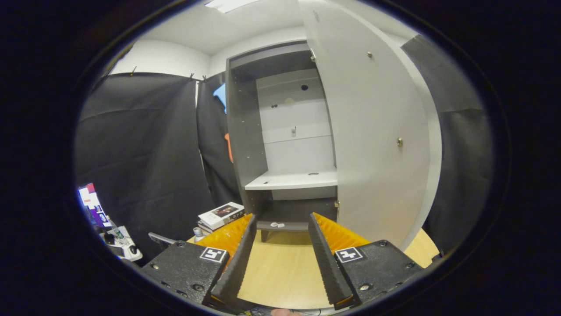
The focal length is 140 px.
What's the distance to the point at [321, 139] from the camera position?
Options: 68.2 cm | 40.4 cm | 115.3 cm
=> 68.2 cm
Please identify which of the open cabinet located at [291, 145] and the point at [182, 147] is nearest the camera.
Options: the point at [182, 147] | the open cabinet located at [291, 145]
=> the open cabinet located at [291, 145]
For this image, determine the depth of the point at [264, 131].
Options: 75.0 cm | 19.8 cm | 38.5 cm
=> 75.0 cm
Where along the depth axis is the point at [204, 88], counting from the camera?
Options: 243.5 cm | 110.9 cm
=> 110.9 cm
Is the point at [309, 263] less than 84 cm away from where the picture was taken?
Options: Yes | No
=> Yes
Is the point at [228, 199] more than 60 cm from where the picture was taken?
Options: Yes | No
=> Yes
